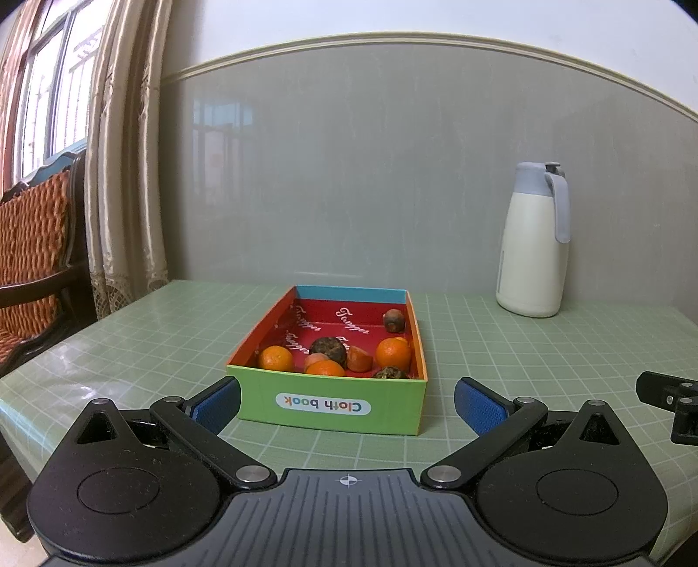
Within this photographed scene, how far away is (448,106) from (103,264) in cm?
85.2

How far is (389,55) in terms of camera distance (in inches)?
20.98

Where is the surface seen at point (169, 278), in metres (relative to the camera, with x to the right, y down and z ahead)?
(-0.487, -0.062, 0.790)

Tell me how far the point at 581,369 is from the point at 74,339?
75.5 cm

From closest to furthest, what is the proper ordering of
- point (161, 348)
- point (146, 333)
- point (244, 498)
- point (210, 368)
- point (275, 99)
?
point (244, 498), point (210, 368), point (161, 348), point (146, 333), point (275, 99)

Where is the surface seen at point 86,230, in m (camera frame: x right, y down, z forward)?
(-0.639, -0.172, 0.592)

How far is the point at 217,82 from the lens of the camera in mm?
611

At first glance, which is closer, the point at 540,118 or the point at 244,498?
the point at 244,498

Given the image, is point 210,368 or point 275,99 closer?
point 210,368

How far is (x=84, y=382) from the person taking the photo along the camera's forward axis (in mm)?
292

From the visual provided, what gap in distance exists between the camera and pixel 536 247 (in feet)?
1.56

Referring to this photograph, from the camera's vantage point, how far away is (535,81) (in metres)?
0.48

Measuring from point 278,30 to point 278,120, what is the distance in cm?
25.2

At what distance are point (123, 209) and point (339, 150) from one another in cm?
53.5

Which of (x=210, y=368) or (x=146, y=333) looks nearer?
(x=210, y=368)

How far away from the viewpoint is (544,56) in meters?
0.46

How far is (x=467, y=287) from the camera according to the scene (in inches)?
25.72

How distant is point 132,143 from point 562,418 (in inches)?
35.72

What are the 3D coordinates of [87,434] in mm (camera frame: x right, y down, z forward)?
(-73, 38, 63)

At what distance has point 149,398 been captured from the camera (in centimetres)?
28.8

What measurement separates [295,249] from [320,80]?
0.38 metres

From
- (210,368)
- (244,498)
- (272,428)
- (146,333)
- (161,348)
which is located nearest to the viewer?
(244,498)

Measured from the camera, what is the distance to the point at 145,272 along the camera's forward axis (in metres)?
0.71
